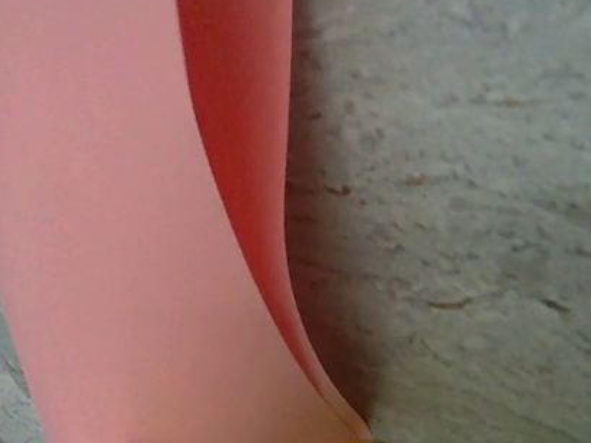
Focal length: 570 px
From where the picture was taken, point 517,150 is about 6.7 centimeters away.
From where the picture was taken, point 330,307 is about 8.7 centimeters away.
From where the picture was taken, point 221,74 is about 7.8 centimeters away.
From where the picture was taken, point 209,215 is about 8.4 centimeters away.
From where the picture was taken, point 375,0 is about 7.0 centimeters away.
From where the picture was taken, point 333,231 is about 8.3 centimeters away.
